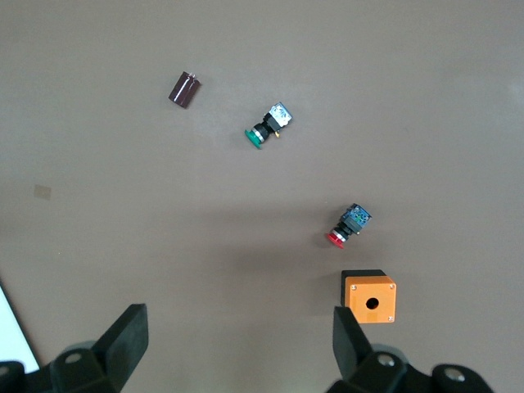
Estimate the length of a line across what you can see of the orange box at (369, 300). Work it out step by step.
Real size ≈ 8.9 cm
Endpoints: (369, 270), (369, 322)
Apparent size = 322 − 270 = 52 px
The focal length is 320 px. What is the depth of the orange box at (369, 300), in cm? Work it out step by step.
Depth = focal length × real size ÷ apparent size = 320 × 8.9 ÷ 52 = 54.8 cm
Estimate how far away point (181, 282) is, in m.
0.590
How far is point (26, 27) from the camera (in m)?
0.523
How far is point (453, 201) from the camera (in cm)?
56.2
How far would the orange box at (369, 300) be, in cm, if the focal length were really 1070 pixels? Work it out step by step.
Depth = focal length × real size ÷ apparent size = 1070 × 8.9 ÷ 52 = 183.1 cm
